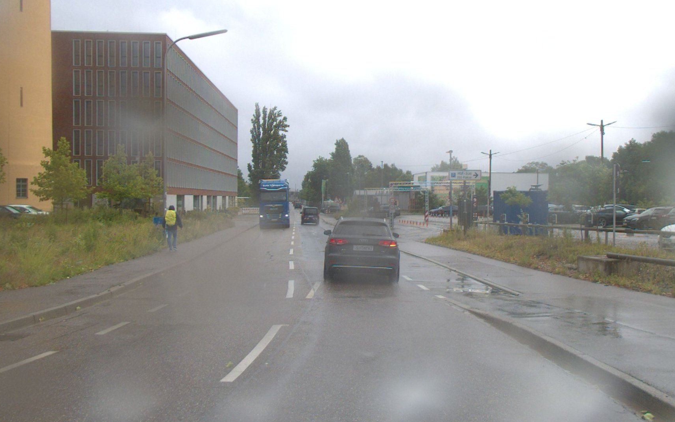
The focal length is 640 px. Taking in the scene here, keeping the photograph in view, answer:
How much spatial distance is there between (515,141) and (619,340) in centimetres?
2422

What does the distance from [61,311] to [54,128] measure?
240 ft

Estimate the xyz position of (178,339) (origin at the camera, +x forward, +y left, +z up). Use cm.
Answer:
(770, 191, -147)

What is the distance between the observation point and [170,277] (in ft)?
52.4

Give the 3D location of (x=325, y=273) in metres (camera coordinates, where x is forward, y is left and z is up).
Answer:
(13.69, 0.25, -1.29)

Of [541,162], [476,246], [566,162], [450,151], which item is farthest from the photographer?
[450,151]

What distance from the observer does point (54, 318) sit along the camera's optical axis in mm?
9557

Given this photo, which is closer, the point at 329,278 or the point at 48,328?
the point at 48,328

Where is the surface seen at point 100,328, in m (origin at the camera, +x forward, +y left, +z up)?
(8.46, 3.10, -1.48)

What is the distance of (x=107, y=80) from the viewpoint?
252 feet

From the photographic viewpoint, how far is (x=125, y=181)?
50133mm

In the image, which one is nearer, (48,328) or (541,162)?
(48,328)

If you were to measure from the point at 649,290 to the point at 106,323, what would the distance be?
9613mm

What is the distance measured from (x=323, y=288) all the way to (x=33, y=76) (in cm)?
6025

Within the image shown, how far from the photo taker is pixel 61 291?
12.2m

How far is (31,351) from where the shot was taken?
7.21 meters

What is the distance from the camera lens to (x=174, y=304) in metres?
10.7

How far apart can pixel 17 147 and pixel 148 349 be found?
62.9 m

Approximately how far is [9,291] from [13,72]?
57.5 m

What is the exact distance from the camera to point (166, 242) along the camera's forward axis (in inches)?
1081

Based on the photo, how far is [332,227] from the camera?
45.8ft

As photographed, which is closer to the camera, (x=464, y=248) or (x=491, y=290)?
(x=491, y=290)

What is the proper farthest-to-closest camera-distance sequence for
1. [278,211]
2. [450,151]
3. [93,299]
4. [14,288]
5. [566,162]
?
[278,211], [450,151], [566,162], [14,288], [93,299]
